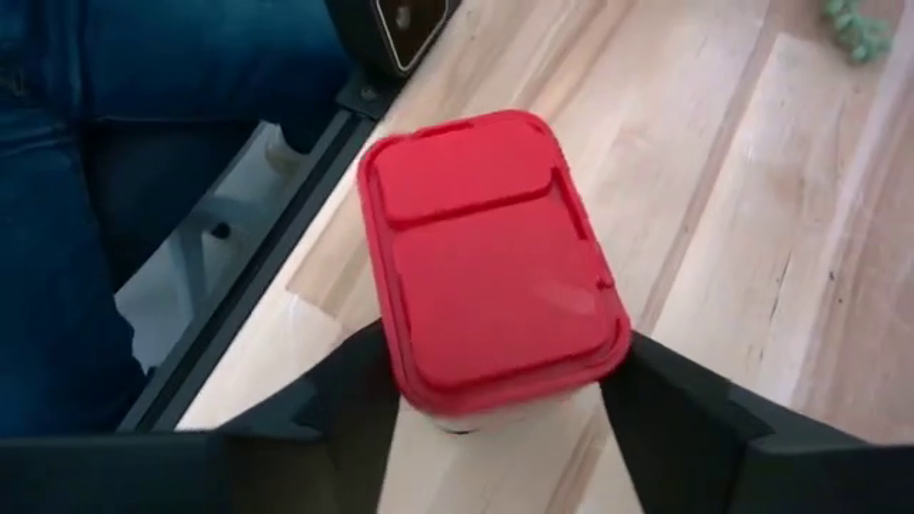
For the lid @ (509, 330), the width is 43 mm.
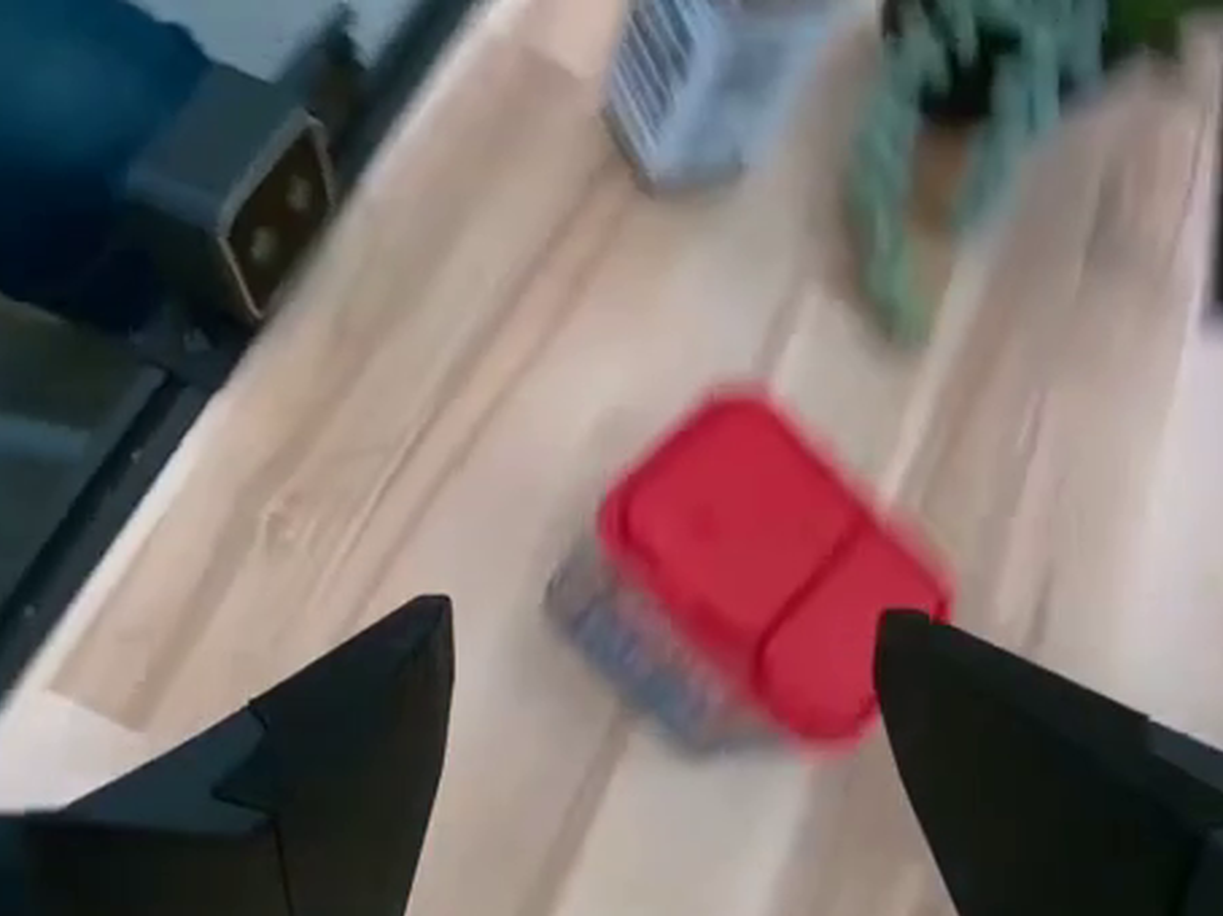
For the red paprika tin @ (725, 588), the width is 62 mm.
